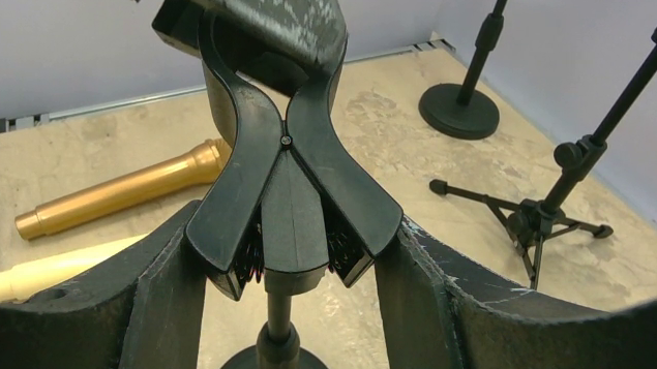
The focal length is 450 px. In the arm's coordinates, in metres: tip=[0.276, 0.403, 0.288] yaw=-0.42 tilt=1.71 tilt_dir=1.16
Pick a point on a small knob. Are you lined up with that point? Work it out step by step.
Small knob: at (567, 153)
Going straight down, the gripper lands at: (291, 236)
Offset right in the image ≈ 0.229 m
Offset up in the image ≈ 0.183 m
Image right, in the arm's axes = (cos(yaw), sin(yaw)) = (cos(-0.42), sin(-0.42)) = (0.913, -0.408)
Image up, in the arm's axes = (-sin(yaw), cos(yaw)) = (0.408, 0.913)
Move = offset right × image right + offset up × image up = 0.229 × (0.913, -0.408) + 0.183 × (0.408, 0.913) = (0.284, 0.074) m
New position = tip + move = (0.276, 0.403) + (0.284, 0.074) = (0.560, 0.477) m
Distance to move = √(0.284² + 0.074²) = 0.293 m
Lined up (within 0.02 m)? 0.293 ≥ 0.02, so no
